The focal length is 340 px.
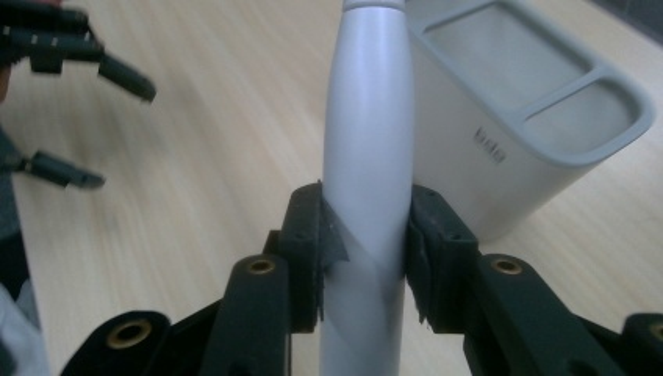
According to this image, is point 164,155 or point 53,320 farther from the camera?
point 164,155

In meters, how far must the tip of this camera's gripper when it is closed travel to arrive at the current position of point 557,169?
0.103

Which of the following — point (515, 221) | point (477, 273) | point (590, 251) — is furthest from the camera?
point (590, 251)

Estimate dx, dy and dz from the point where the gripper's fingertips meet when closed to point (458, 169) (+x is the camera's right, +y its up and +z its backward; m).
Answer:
(0.071, 0.018, -0.099)

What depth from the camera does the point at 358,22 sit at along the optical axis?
0.272 feet

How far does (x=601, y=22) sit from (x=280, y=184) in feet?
1.287

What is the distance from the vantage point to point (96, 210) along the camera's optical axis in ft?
0.852

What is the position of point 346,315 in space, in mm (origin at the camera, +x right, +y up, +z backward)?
(4, -34, -90)

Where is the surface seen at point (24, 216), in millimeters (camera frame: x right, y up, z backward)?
(-233, -22, -257)

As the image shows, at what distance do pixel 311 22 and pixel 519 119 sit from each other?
0.268 meters

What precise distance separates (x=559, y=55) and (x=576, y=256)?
145mm

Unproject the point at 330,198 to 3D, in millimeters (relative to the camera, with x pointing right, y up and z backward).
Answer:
(0, -3, -89)

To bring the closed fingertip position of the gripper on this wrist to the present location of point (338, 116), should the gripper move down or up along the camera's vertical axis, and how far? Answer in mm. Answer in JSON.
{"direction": "up", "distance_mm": 24}

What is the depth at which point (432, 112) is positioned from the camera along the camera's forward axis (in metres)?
0.205

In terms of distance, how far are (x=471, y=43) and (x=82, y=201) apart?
1.034 feet

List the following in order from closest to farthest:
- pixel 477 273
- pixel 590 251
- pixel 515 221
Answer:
pixel 477 273 → pixel 515 221 → pixel 590 251

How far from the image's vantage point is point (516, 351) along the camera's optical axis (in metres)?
0.052

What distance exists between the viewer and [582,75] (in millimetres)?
176

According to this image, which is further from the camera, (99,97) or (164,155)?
(99,97)

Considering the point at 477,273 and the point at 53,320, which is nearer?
the point at 477,273

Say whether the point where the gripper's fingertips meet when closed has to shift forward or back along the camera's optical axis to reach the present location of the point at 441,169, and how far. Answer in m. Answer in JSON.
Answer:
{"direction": "forward", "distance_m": 0.116}

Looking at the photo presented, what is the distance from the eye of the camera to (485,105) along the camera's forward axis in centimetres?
16.4

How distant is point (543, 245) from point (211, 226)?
24.8cm

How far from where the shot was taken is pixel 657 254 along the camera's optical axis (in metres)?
0.249

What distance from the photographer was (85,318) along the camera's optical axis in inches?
8.87

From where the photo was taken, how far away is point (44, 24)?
221 mm

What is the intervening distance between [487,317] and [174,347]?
57mm
